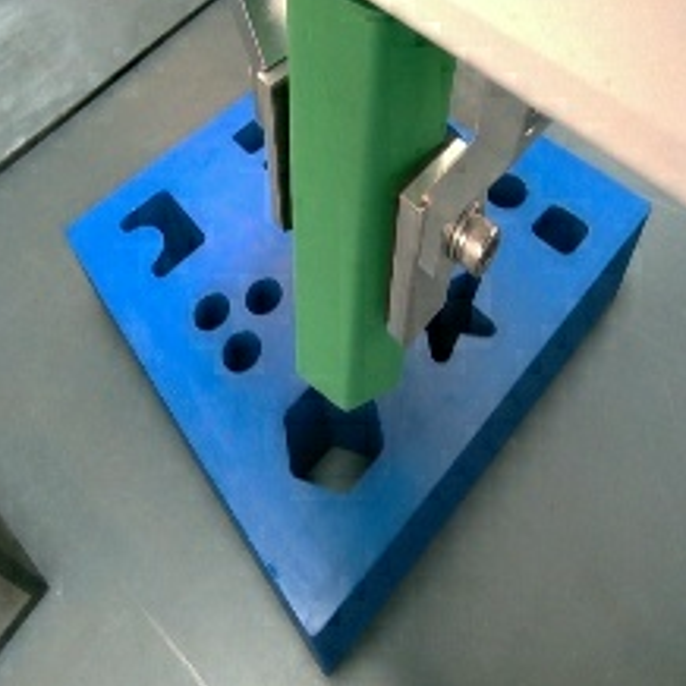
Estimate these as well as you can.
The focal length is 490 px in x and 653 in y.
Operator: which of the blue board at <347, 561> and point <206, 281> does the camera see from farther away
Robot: point <206, 281>
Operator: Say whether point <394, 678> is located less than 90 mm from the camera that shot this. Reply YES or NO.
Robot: NO
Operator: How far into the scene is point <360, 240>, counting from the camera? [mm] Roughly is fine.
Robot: 120
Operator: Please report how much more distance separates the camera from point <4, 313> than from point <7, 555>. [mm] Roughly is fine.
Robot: 114
